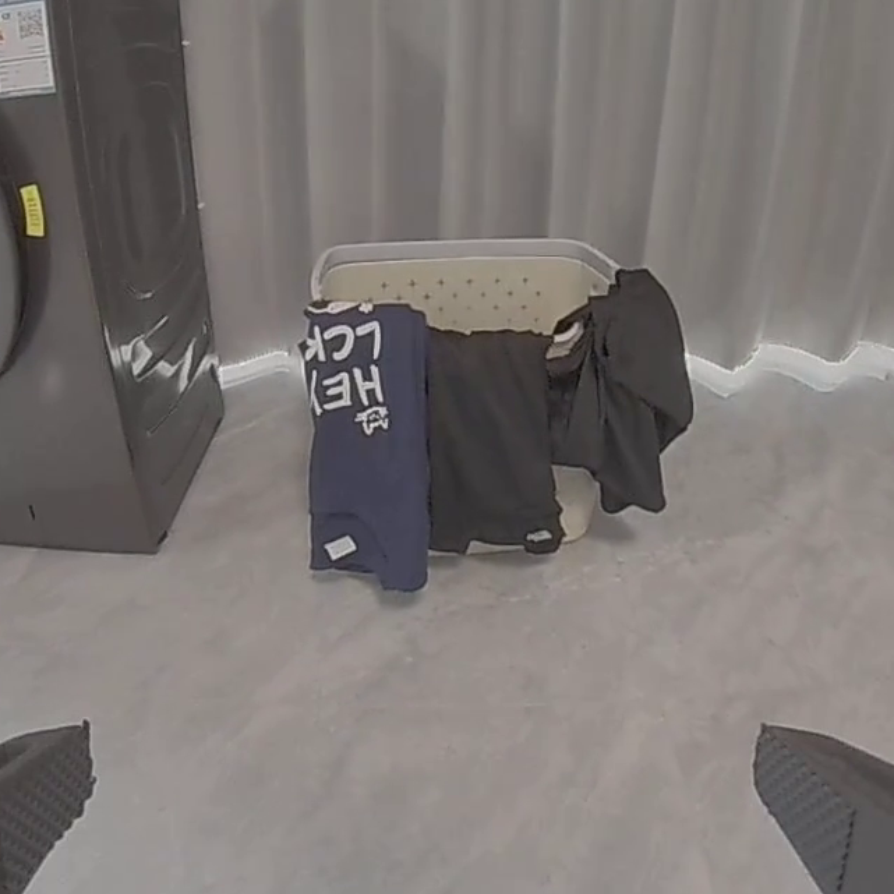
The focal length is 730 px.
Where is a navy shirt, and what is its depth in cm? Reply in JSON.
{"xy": [361, 352], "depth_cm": 76.1}
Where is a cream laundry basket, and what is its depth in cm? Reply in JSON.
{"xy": [472, 285], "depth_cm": 102.8}
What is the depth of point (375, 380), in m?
0.766
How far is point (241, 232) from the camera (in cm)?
132.6
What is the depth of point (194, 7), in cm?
110.6
